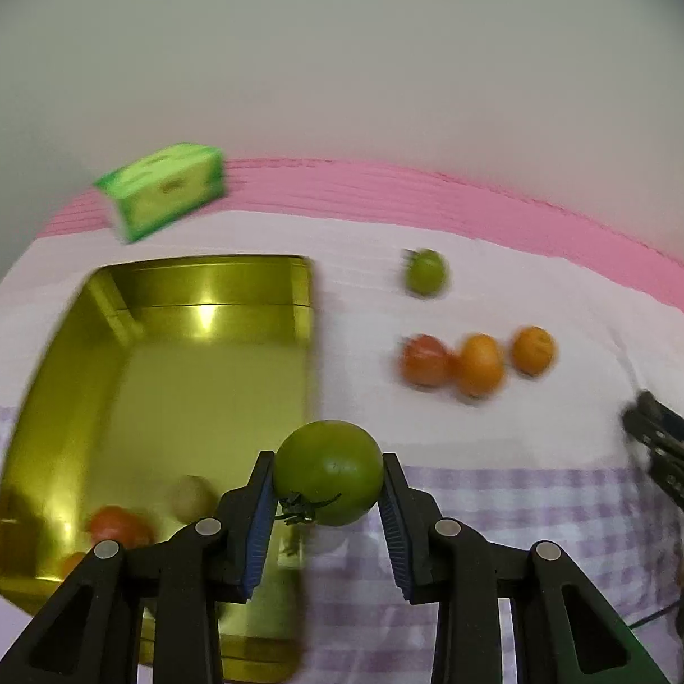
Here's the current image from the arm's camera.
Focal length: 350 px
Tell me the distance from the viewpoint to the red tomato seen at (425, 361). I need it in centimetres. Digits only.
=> 20.0
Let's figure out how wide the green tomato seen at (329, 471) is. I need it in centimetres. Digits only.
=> 3.5
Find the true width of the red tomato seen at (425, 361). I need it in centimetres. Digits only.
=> 3.3
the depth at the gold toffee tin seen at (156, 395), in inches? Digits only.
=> 8.1
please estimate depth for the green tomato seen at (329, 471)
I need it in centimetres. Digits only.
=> 9.9
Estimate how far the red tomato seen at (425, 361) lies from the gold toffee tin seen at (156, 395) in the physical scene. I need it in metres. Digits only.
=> 0.170
